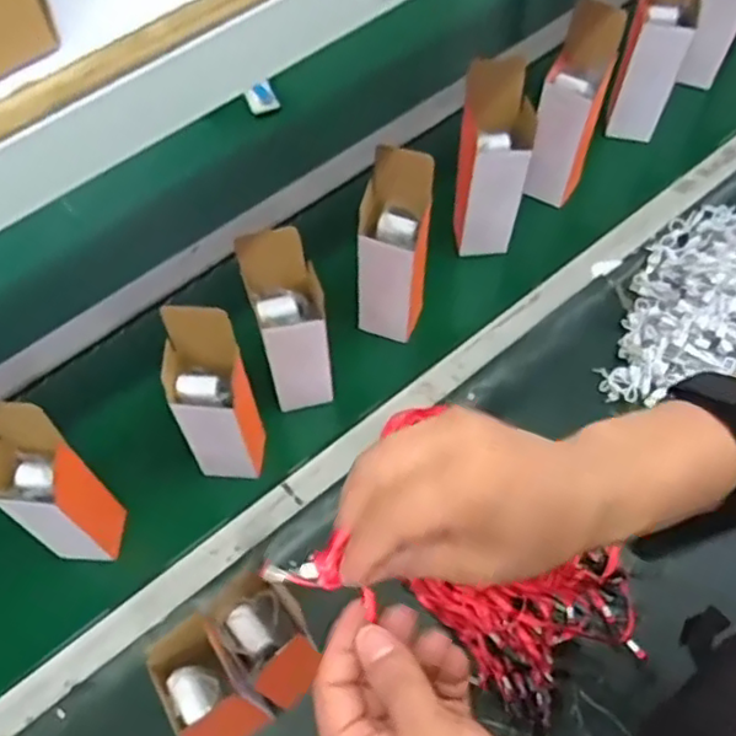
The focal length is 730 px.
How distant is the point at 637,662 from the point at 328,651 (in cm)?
45.9

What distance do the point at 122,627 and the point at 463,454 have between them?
1.781 ft

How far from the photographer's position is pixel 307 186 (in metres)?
1.104

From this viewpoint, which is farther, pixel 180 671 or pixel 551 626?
pixel 551 626

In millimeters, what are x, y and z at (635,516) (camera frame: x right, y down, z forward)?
(125, 70, 342)

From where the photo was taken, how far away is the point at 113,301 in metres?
0.926

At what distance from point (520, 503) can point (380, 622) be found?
92mm

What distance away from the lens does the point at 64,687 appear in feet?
2.267

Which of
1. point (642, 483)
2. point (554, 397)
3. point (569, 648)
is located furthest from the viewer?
point (554, 397)

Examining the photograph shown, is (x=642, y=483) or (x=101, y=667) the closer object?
(x=642, y=483)

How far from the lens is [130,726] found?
2.227 ft

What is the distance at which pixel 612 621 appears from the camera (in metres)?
0.710

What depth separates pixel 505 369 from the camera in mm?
868

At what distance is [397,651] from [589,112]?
29.89 inches

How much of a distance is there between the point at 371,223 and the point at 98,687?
55.0cm

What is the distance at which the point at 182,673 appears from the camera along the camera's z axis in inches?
21.33

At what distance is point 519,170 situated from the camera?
0.829 metres

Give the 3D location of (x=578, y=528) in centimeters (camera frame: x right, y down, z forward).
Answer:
(9.6, 7.4, 33.3)

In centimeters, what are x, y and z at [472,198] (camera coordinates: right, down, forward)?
(12.4, -20.0, 88.8)

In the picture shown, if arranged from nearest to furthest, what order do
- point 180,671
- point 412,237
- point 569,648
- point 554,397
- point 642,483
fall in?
1. point 642,483
2. point 180,671
3. point 569,648
4. point 412,237
5. point 554,397

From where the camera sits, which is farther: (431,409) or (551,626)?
(431,409)

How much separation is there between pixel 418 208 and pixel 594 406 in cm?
31.2

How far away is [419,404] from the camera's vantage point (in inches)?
33.48
